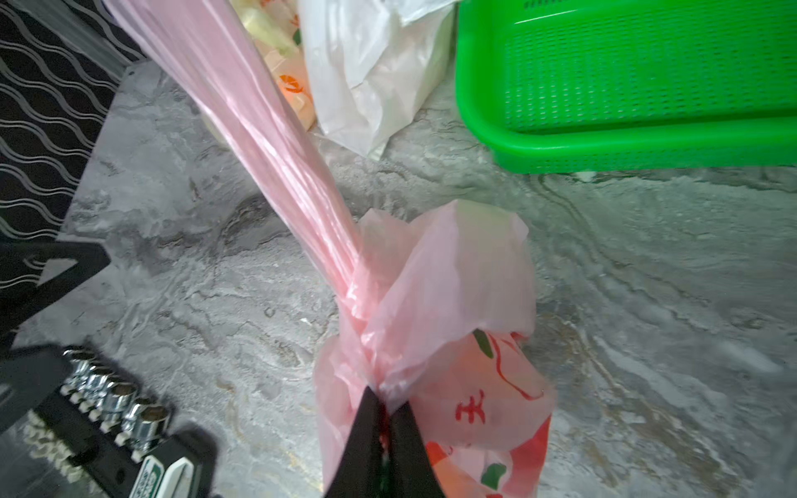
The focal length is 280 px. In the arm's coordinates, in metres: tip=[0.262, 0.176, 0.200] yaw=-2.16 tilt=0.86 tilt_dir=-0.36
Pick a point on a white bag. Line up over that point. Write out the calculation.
White bag: at (377, 45)
Spot straight below the gripper: (388, 402)
Offset right in the picture: about -0.030 m
Offset up in the picture: about 0.270 m
Picture right, in the arm's axes = (cos(yaw), sin(yaw)) = (cos(-2.16), sin(-2.16)) = (-0.556, -0.831)
Picture up, in the arm's axes = (-sin(yaw), cos(yaw)) = (0.831, -0.556)
Move = offset right * picture right + offset up * picture up = -0.030 * (-0.556, -0.831) + 0.270 * (0.831, -0.556) = (0.241, -0.125) m
New position = tip + move = (0.262, 0.176) + (0.241, -0.125) = (0.503, 0.051) m
Distance to move = sqrt(0.241^2 + (-0.125)^2) = 0.271 m
Lined up before moving (within 0.02 m)? 0.271 >= 0.02, so no
